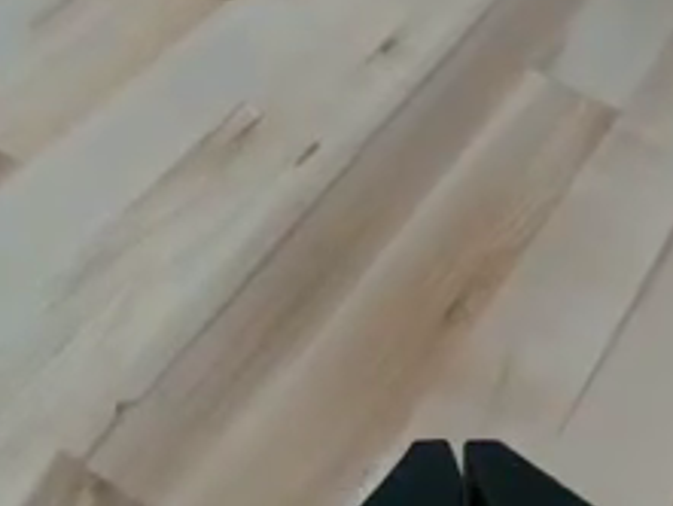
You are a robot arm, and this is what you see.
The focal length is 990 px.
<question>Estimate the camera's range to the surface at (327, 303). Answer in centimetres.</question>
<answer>35.4cm</answer>
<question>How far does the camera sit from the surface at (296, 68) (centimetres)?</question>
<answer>43.1cm</answer>
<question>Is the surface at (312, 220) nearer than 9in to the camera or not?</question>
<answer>no</answer>
